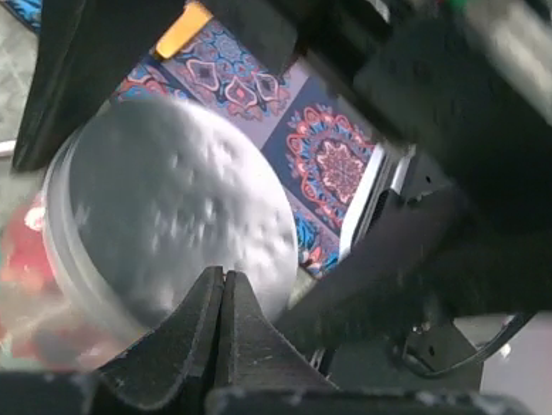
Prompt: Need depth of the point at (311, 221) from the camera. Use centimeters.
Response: 34.4 cm

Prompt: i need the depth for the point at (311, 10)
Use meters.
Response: 0.137 m

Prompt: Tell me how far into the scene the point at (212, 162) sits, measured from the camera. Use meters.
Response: 0.181 m

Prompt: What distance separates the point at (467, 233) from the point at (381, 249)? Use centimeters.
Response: 3.6 cm

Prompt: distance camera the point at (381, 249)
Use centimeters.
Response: 14.9 cm

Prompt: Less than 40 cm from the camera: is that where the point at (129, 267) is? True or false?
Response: true

